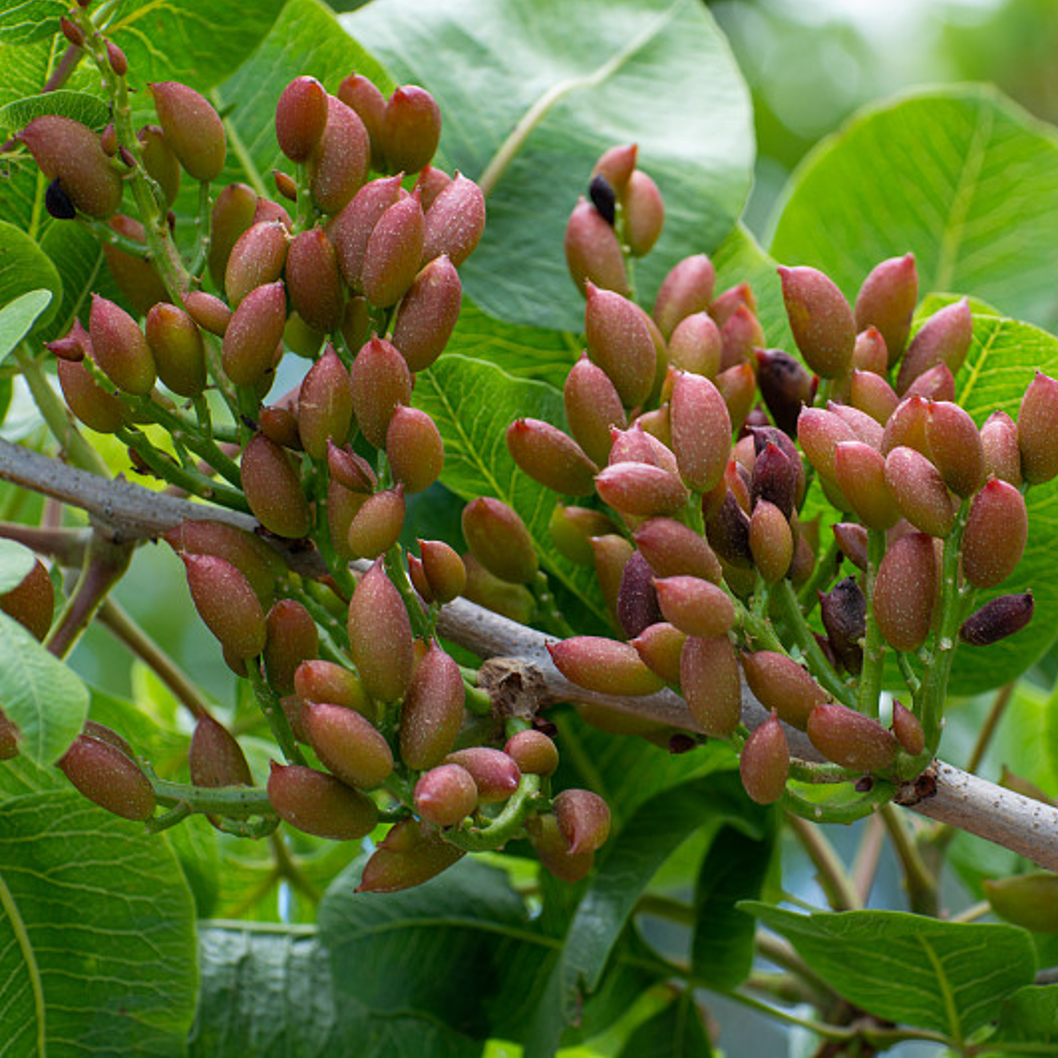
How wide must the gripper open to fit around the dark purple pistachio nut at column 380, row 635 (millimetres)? 9
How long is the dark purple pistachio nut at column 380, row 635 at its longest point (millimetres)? 20
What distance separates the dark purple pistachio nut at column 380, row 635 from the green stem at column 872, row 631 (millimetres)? 73
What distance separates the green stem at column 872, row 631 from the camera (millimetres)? 338
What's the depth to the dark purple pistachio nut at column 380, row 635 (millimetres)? 332
